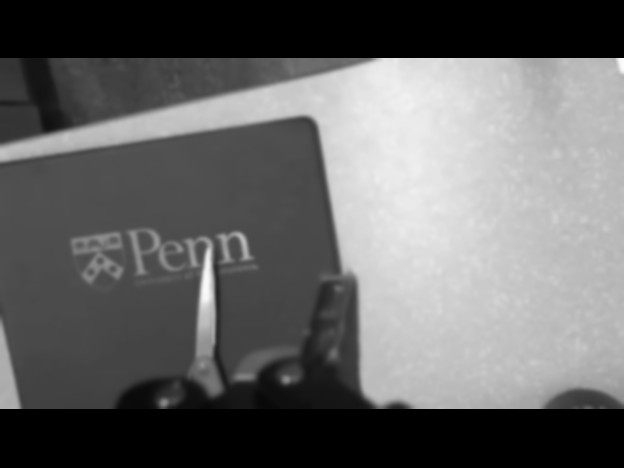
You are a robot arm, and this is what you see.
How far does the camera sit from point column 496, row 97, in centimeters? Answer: 45.9 cm
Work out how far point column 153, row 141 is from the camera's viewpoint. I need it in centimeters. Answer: 52.4 cm
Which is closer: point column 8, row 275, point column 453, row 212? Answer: point column 453, row 212
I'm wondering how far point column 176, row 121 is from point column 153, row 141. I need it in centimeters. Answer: 2.3 cm
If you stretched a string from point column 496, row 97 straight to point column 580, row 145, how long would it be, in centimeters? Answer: 6.6 cm
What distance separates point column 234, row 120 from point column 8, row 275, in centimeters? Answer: 21.3 cm
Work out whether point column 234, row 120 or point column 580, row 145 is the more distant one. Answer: point column 234, row 120
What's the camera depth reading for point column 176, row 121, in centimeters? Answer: 53.1 cm
